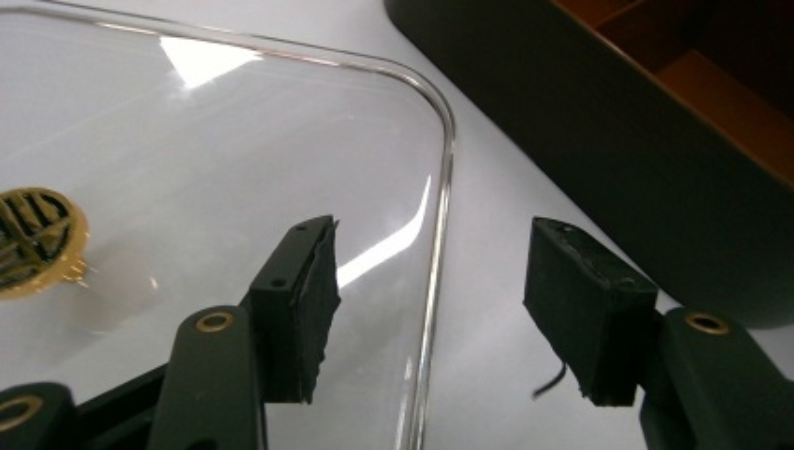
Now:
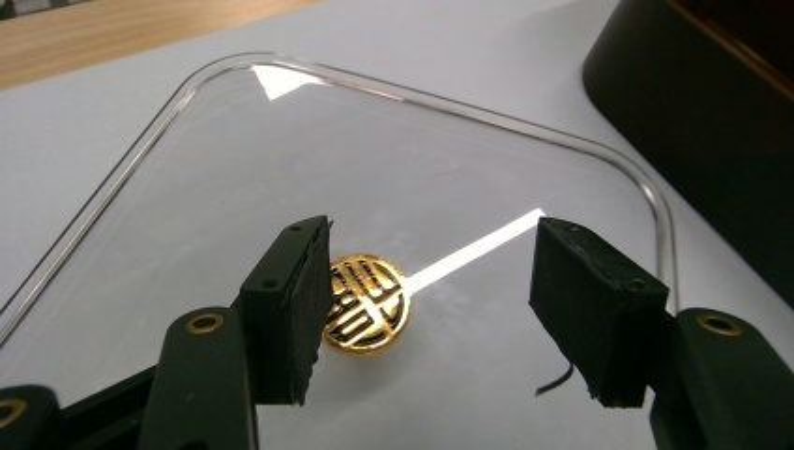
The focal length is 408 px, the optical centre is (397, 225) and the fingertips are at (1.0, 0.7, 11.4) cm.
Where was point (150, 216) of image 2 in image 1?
out of view
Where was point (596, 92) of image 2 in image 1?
[400, 18]
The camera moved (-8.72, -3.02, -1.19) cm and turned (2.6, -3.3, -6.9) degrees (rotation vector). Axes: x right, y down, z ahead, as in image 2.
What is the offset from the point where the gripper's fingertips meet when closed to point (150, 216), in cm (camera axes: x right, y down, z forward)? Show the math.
Same point in image 1: out of view, so can't triangulate
Estimated depth ≈ 17.6 cm
Right of the camera = (x - centre x) × depth / focal length = (150 - 397) × 17.6 / 408 = -10.7 cm
Down from the camera = (y - centre y) × depth / focal length = (216 - 225) × 17.6 / 408 = -0.4 cm
Offset = (right, down, depth) - fingertips = (-10.7, -0.4, 17.6) - (1.0, 0.7, 11.4) = (-11.7, -1.1, 6.2) cm
If I closed now, would that point be between the fingertips? no
